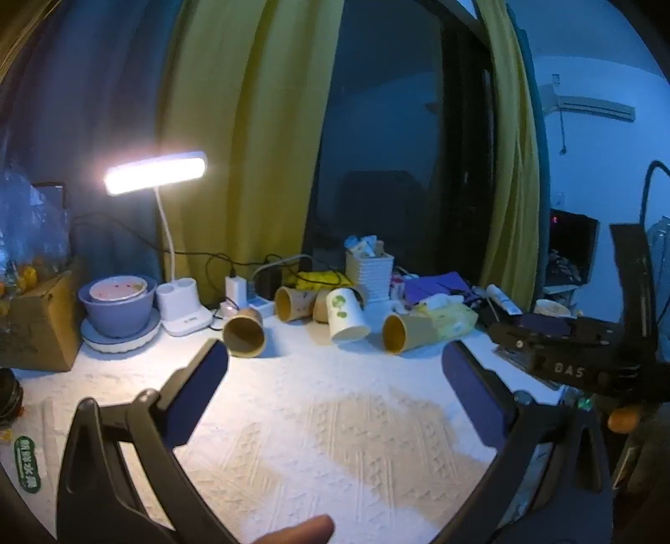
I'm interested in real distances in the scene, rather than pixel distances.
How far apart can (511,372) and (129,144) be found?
2.548 feet

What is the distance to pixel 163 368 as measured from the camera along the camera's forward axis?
1.008 ft

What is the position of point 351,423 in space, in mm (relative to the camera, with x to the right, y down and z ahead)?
(24, 180, 267)

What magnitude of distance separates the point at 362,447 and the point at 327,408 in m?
0.076

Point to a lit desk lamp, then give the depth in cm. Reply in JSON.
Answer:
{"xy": [155, 172], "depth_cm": 29.0}

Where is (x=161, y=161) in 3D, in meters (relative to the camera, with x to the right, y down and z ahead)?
(-0.243, -0.159, 0.283)

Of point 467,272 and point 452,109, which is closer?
point 452,109

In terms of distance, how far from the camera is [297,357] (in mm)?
400

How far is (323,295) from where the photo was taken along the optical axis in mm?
514

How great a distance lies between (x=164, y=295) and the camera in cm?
41.5

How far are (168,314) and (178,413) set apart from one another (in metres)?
0.454

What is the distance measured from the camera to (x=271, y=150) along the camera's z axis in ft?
1.346

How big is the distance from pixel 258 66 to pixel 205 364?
1.539 feet

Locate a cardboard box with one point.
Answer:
(37, 327)

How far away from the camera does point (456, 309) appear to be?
480 millimetres

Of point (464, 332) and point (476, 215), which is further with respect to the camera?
point (476, 215)

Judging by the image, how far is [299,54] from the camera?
13.22 inches

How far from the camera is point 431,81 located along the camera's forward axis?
27.97 inches

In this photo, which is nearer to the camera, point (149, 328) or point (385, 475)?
point (385, 475)
